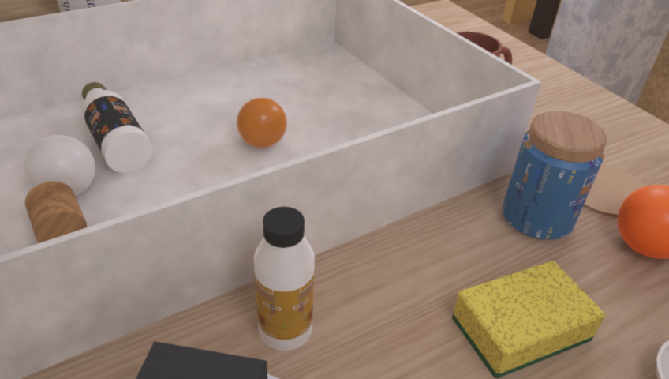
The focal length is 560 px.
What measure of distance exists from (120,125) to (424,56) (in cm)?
38.7

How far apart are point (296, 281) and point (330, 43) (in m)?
0.585

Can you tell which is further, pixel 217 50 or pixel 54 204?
pixel 217 50

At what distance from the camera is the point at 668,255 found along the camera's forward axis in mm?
545

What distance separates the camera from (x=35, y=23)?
667mm

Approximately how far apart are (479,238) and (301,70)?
396 millimetres

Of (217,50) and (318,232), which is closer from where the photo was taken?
(318,232)

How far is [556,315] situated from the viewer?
1.526ft

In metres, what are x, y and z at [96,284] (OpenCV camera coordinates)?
(-0.180, 0.072, 0.428)

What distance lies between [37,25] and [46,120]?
115 millimetres

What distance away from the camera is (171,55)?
783mm

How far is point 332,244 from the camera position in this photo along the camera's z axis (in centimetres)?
56.1

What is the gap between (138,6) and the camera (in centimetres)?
72.1

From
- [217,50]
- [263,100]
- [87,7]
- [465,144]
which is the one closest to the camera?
[465,144]

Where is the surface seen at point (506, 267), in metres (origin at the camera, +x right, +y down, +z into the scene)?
(0.169, 0.076, 0.554)

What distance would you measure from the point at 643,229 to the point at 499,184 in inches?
6.32

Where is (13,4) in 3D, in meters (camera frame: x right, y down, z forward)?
(-0.440, -0.253, 0.774)

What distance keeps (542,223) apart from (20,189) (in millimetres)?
549

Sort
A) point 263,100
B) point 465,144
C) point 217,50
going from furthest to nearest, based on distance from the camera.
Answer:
point 217,50, point 263,100, point 465,144

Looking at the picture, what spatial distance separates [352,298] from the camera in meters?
0.516

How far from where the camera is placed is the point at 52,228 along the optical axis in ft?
1.716

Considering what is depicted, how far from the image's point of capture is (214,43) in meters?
0.808
